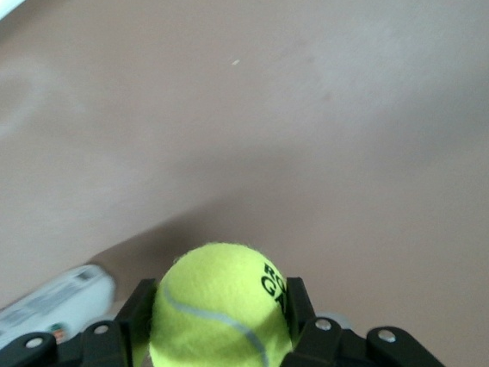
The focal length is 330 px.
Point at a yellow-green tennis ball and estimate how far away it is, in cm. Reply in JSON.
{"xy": [219, 323], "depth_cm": 12.1}
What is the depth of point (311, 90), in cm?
38.5
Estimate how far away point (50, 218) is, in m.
0.438
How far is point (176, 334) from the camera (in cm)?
12.2
